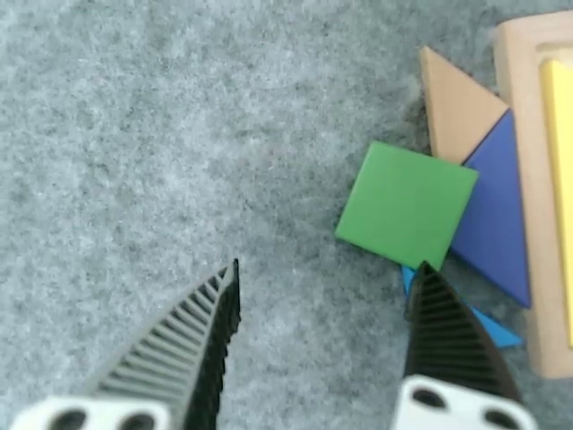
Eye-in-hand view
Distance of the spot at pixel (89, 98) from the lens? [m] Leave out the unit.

0.152

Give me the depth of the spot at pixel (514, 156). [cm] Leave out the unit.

13.3

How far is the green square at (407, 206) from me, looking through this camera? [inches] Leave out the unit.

5.2

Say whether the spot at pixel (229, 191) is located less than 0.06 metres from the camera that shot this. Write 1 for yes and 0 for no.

0

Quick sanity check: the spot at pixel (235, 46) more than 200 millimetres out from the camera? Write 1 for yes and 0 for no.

0

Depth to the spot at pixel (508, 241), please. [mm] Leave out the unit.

133

